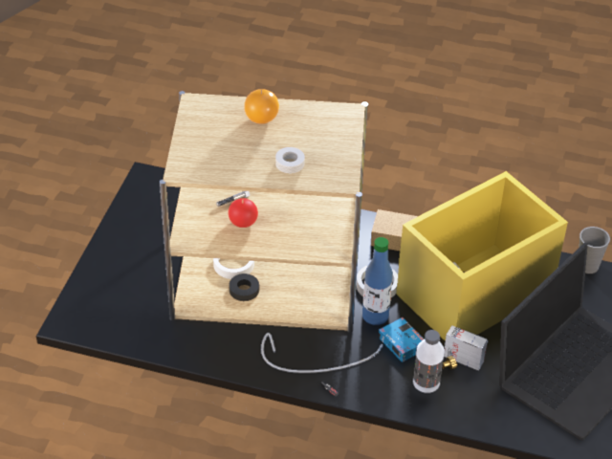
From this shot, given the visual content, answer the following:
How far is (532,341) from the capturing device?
2956 mm

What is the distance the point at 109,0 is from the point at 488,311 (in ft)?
8.499

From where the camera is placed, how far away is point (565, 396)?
9.553 ft

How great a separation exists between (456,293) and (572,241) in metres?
1.437

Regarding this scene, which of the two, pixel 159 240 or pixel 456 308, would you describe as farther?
pixel 159 240

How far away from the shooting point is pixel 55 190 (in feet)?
14.325

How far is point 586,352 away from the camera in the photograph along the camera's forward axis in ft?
9.847

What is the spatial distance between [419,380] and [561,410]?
30.4 centimetres

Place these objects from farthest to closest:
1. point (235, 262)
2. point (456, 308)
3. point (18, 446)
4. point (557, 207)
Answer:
point (557, 207) > point (18, 446) > point (235, 262) > point (456, 308)

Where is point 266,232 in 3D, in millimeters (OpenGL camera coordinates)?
(-85, -7, -2961)

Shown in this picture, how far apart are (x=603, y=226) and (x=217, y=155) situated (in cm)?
184.7

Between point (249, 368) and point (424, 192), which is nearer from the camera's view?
point (249, 368)

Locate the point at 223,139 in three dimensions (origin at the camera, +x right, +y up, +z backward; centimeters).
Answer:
(-17.3, 18.9, -287.0)

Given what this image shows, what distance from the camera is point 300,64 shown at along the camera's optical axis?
4854 millimetres

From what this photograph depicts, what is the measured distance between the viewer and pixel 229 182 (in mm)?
2776

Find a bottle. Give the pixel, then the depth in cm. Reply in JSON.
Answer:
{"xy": [428, 362], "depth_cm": 286.0}

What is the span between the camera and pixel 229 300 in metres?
3.090

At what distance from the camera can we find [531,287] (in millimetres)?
3070
